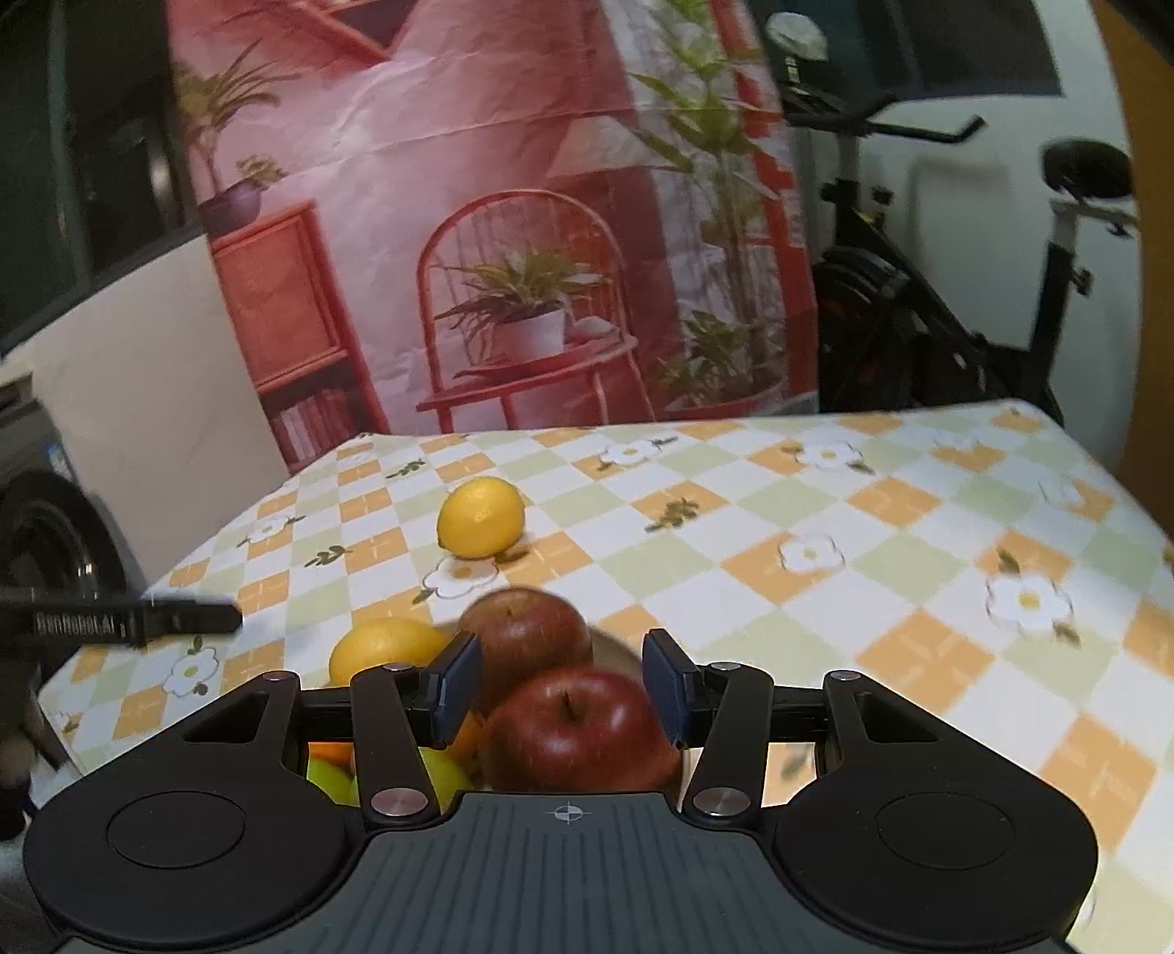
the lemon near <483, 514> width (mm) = 60
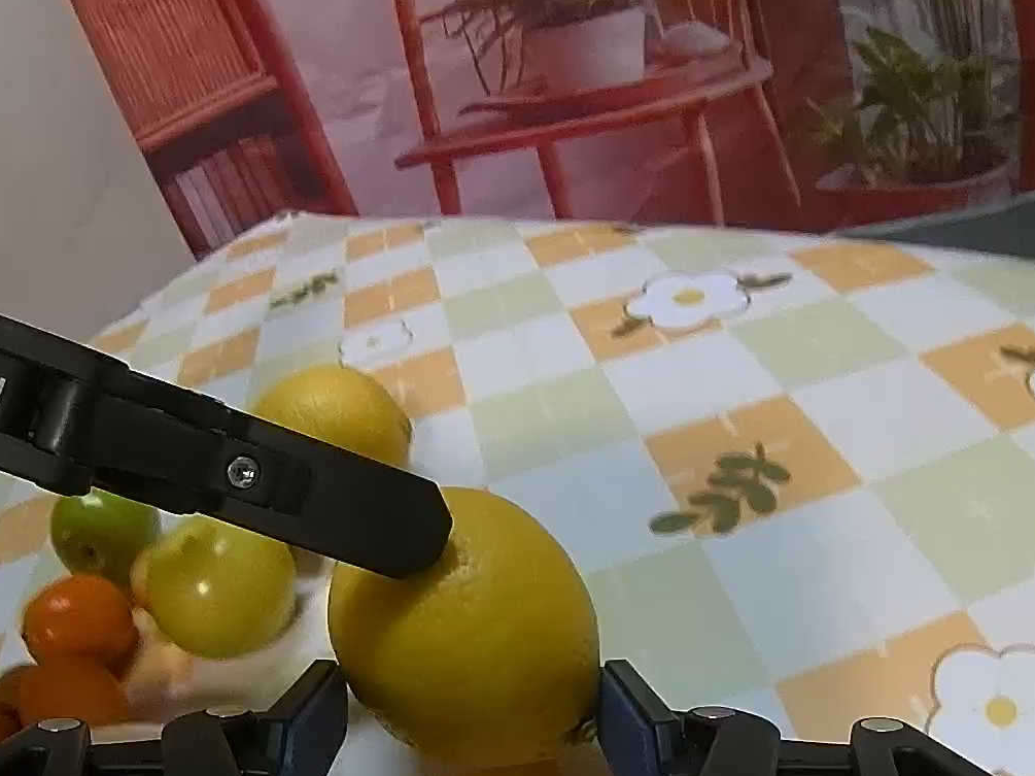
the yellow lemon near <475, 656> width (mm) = 46
